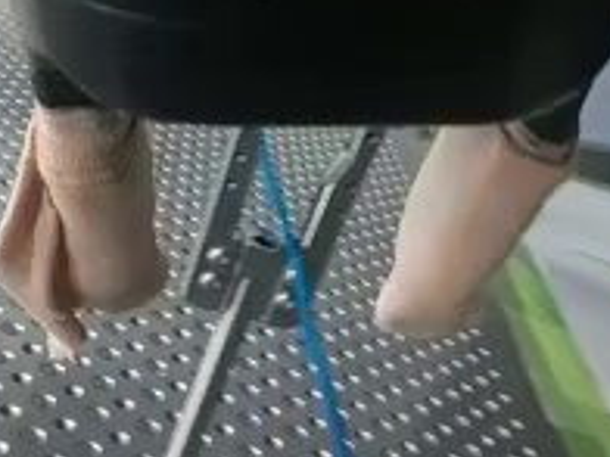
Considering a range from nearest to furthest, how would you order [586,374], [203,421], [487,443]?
1. [203,421]
2. [487,443]
3. [586,374]

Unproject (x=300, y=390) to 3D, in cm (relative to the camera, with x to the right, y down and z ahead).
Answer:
(-0.2, 6.9, 40.6)

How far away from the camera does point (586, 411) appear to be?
482 mm

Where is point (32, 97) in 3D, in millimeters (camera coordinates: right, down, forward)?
(-177, -85, 603)

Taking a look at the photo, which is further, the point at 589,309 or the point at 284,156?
the point at 284,156

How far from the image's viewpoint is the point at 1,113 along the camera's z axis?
0.56 m

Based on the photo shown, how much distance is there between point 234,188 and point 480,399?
0.902 ft

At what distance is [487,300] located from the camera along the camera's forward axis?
22.19 inches

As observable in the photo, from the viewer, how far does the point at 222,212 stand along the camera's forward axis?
0.22 metres

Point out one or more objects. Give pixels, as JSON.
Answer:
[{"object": "blue cable", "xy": [312, 355]}]

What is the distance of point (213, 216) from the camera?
8.54 inches

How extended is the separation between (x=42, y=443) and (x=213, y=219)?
14.6cm

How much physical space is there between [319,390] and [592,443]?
0.14 meters

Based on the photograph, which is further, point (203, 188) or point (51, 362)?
point (203, 188)

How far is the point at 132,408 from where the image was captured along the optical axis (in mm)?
354

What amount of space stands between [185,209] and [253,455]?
0.20 m

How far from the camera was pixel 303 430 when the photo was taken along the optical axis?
382 mm

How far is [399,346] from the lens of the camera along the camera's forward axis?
47.2 cm
